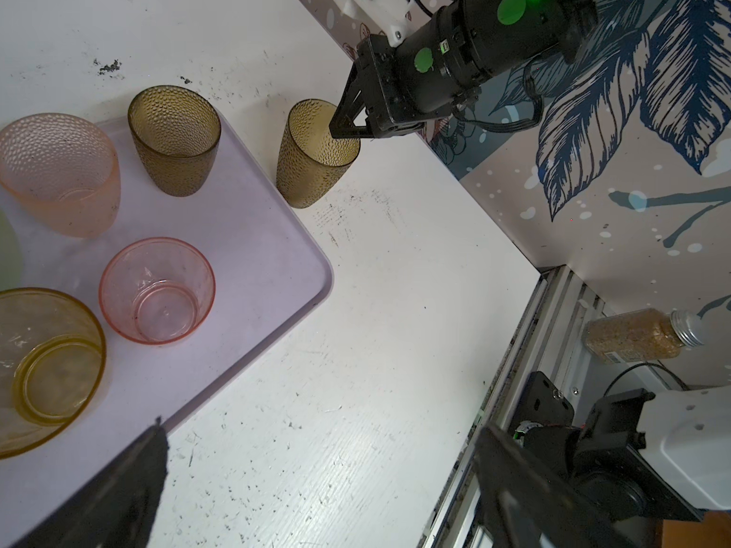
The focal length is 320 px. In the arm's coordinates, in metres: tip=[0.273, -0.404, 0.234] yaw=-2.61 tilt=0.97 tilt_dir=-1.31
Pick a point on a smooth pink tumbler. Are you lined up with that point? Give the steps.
Smooth pink tumbler: at (157, 286)
Where the gripper would land if it went straight down: (226, 429)
Gap right in the picture ~ -0.076 m
Gap up in the picture ~ 0.108 m
Picture right, in the arm's axes = (cos(yaw), sin(yaw)) = (cos(-2.61), sin(-2.61)) = (-0.862, -0.507)
Picture up, in the arm's axes = (-sin(yaw), cos(yaw)) = (0.507, -0.862)
Move = gap right * picture right + gap up * picture up = -0.076 * (-0.862, -0.507) + 0.108 * (0.507, -0.862) = (0.120, -0.055) m
Goal = tip + move = (0.273, -0.404) + (0.120, -0.055) = (0.393, -0.459) m
Distance to move = sqrt(0.120**2 + (-0.055)**2) = 0.132 m
Lined up (within 0.02 m)? 0.132 >= 0.02, so no
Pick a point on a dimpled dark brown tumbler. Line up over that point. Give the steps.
Dimpled dark brown tumbler: at (172, 119)
Where the gripper would land if it went straight down: (226, 429)
Gap right in the picture ~ -0.088 m
Gap up in the picture ~ 0.255 m
Picture right, in the arm's axes = (cos(yaw), sin(yaw)) = (cos(-2.61), sin(-2.61)) = (-0.862, -0.507)
Picture up, in the arm's axes = (-sin(yaw), cos(yaw)) = (0.507, -0.862)
Move = gap right * picture right + gap up * picture up = -0.088 * (-0.862, -0.507) + 0.255 * (0.507, -0.862) = (0.205, -0.175) m
Goal = tip + move = (0.273, -0.404) + (0.205, -0.175) = (0.478, -0.579) m
Distance to move = sqrt(0.205**2 + (-0.175)**2) = 0.270 m
Lined up already (within 0.02 m)? 0.270 >= 0.02, so no
